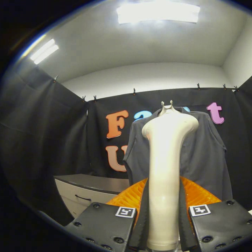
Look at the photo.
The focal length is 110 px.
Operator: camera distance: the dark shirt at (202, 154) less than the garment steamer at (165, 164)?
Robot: no
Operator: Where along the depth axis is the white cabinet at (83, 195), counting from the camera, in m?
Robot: 0.494 meters
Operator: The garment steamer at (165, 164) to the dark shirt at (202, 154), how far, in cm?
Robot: 38.8 centimeters
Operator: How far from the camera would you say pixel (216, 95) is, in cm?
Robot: 103.1 centimeters
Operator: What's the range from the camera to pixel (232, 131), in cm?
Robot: 81.0 centimeters
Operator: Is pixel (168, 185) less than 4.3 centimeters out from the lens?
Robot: no
